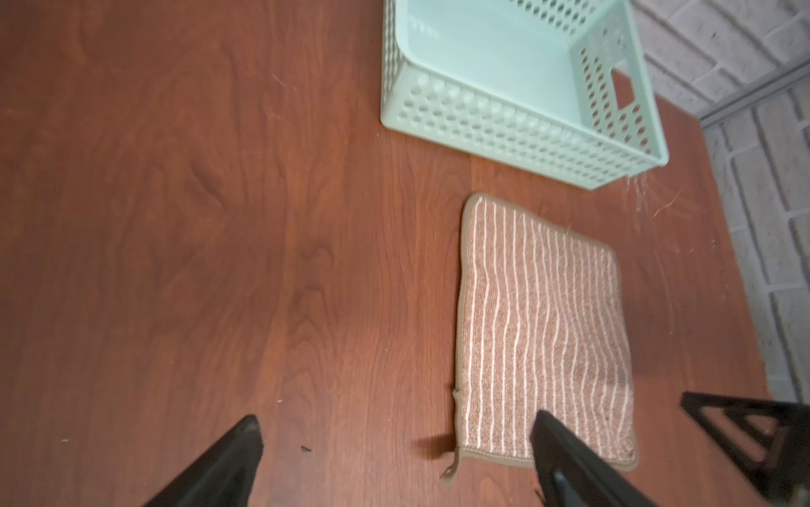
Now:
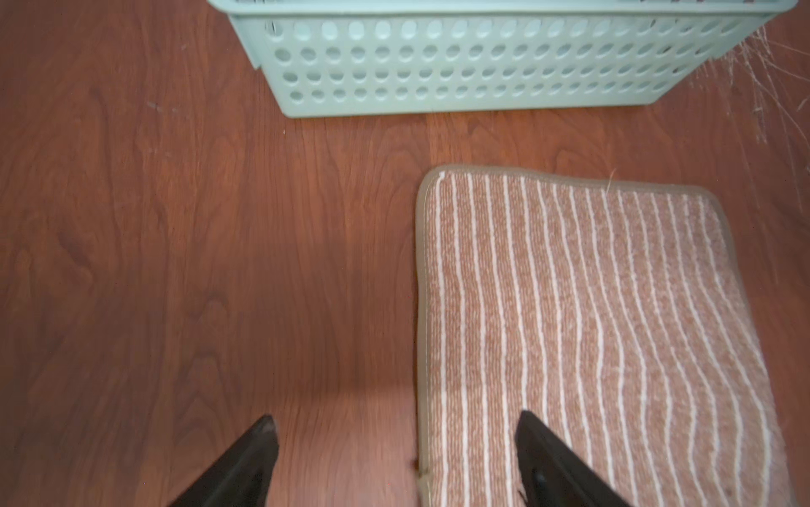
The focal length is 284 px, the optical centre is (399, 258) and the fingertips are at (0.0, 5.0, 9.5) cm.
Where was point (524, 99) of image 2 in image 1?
[531, 165]
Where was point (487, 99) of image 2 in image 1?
[512, 158]
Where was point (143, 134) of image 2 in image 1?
[268, 100]
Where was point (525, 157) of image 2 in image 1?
[524, 201]
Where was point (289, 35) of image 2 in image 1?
[430, 84]
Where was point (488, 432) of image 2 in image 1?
[494, 370]
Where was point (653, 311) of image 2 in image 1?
[582, 313]
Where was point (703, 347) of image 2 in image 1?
[604, 337]
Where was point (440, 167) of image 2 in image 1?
[479, 194]
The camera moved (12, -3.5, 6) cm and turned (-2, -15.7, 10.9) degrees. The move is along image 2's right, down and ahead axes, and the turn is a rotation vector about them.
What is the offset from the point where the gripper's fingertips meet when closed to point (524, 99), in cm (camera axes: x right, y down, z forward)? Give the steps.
In image 1: (531, 165)
Lens distortion: small
Corrected for the turn = (531, 165) rotated by (2, 15.7, -10.9) degrees = (618, 99)
Disparity in x = 618 - 524 = 94 px
Pixels from centre = 618 - 399 = 219 px
Depth = (focal length · move right - pixels from centre · move ahead) / disparity = (284 · 12 - 219 · 6) / 94 = (3408 - 1314) / 94 = 2094 / 94 = 22.3 cm
Right of the camera ≈ 9.8 cm
Down from the camera ≈ -11.7 cm
Offset = (right, down, depth) - fingertips = (9.8, -11.7, 22.3) - (0.0, 5.0, 9.5) = (9.8, -16.7, 12.8) cm
If I closed now, would that point be between the fingertips? no
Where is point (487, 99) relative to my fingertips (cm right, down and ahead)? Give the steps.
In image 1: (512, 158)
Lens distortion: small
Corrected for the turn = (512, 158) rotated by (2, 15.7, -10.9) degrees = (591, 98)
Disparity in x = 591 - 487 = 104 px
Pixels from centre = 591 - 399 = 192 px
Depth = (focal length · move right - pixels from centre · move ahead) / disparity = (284 · 12 - 192 · 6) / 104 = (3408 - 1152) / 104 = 2256 / 104 = 21.7 cm
Right of the camera ≈ 6.7 cm
Down from the camera ≈ -11.3 cm
Offset = (right, down, depth) - fingertips = (6.7, -11.3, 21.7) - (0.0, 5.0, 9.5) = (6.7, -16.3, 12.2) cm
If I closed now, would that point be between the fingertips? no
